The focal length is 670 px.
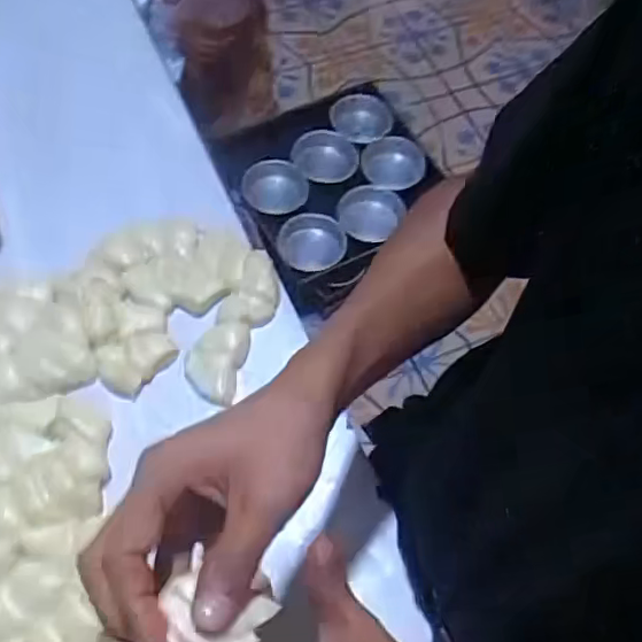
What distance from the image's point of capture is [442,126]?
1933mm

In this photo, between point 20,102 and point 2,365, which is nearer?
point 2,365

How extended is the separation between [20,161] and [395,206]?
3.379ft

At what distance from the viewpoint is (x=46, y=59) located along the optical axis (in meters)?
0.707

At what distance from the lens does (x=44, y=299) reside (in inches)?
24.17

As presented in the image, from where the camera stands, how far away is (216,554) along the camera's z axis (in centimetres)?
26.8

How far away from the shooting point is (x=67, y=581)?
49.5cm

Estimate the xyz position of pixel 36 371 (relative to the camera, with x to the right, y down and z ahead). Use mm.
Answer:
(-247, 44, 577)

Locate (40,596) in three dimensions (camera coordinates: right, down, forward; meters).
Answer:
(-0.209, 0.205, 0.489)

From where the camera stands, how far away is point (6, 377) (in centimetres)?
57.9

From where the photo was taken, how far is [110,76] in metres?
0.717

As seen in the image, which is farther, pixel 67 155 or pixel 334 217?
pixel 334 217

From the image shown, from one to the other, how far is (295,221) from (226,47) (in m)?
0.416

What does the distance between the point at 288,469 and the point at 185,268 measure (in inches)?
15.20

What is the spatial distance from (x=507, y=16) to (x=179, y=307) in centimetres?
202.3

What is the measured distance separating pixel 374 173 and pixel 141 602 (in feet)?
5.246

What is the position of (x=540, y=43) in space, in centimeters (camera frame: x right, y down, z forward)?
(68.7, -86.9, 213.2)

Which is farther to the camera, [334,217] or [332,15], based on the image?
[332,15]

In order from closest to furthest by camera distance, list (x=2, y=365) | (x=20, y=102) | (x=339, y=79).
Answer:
(x=2, y=365)
(x=20, y=102)
(x=339, y=79)

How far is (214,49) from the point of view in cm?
152.1

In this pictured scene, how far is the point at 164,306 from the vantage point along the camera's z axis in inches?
24.58

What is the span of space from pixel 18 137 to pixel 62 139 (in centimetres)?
4.7

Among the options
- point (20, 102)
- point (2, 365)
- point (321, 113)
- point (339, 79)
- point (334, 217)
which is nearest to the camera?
point (2, 365)
